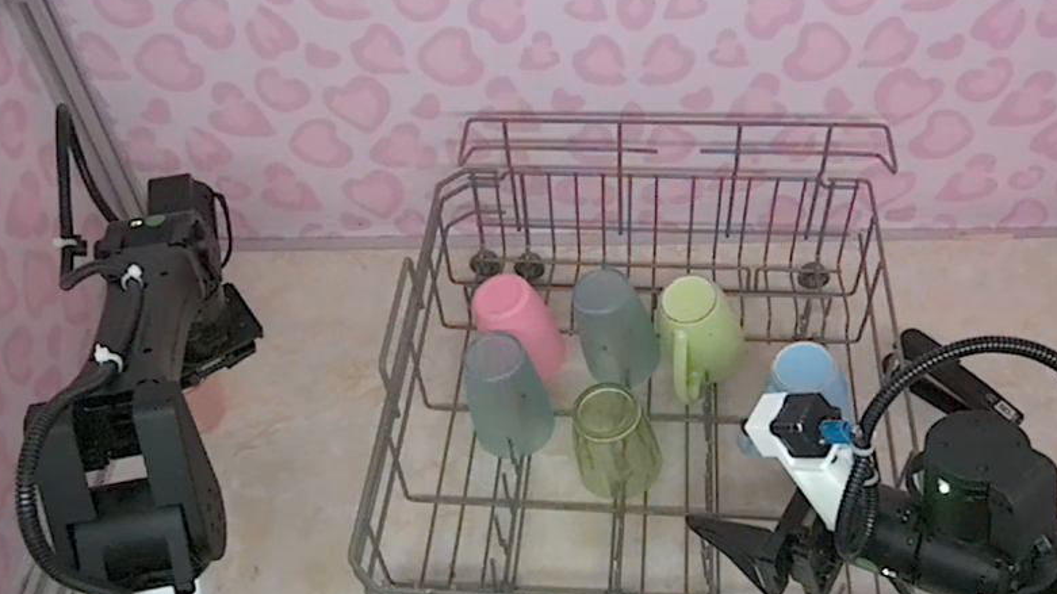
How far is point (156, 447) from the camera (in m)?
0.622
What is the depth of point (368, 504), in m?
0.858
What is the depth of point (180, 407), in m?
0.629
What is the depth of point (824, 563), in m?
0.656
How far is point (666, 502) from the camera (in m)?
0.991
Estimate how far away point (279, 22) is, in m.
1.039
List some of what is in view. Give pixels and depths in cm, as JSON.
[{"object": "pink plastic cup", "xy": [508, 303], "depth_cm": 98.2}, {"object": "teal textured plastic cup", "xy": [619, 340], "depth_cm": 101.1}, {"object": "cream green-handled mug", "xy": [701, 329], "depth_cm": 97.0}, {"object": "green transparent glass cup", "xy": [613, 441], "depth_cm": 90.9}, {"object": "grey wire dish rack", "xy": [586, 333], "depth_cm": 101.7}]
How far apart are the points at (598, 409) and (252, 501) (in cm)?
37.0
